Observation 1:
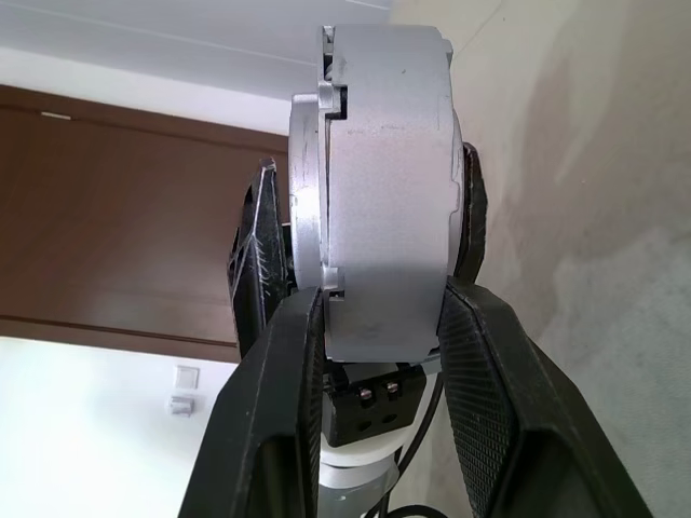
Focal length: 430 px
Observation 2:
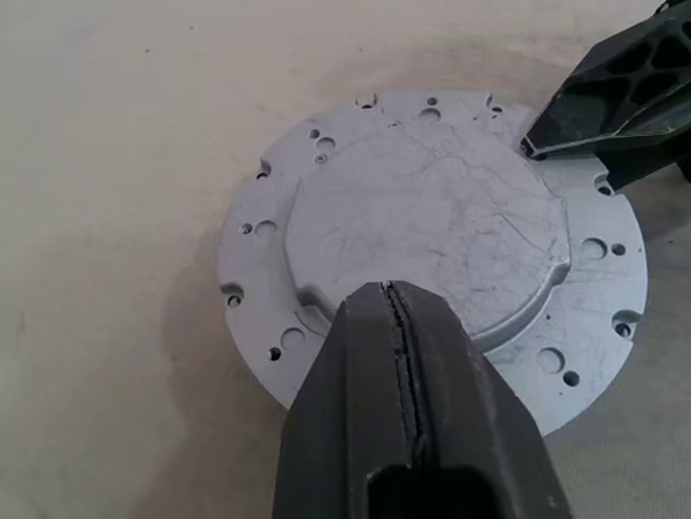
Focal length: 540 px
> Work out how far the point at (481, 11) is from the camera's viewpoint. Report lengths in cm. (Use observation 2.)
about 22.7 centimeters
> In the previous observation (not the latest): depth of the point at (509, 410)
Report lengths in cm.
about 6.0 centimeters
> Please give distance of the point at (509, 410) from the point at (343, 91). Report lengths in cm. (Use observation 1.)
about 7.0 centimeters
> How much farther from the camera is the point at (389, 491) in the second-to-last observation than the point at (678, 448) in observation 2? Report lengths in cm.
10.7 centimeters
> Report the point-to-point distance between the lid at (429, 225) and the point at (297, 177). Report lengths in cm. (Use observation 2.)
about 3.6 centimeters
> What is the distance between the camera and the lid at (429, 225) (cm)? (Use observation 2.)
about 11.5 centimeters
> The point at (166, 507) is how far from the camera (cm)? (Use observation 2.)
about 12.3 centimeters
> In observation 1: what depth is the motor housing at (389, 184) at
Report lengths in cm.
about 8.8 centimeters
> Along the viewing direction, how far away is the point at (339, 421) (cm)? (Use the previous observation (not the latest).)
about 15.5 centimeters
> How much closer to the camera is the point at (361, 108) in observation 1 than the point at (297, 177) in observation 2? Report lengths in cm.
4.2 centimeters
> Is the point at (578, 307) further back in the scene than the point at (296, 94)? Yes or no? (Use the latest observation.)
no
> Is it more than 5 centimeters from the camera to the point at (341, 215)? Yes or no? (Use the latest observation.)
yes
